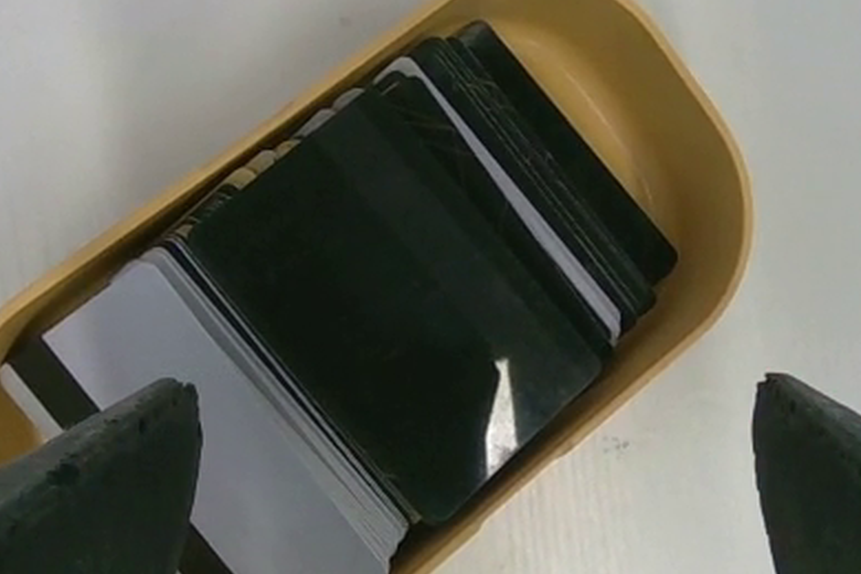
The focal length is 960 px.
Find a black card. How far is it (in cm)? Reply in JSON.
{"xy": [356, 257], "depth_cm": 21.3}
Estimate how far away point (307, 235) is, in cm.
21.0
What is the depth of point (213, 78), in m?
0.245
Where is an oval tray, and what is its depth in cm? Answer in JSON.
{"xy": [597, 56], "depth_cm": 25.3}
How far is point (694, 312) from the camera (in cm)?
23.9
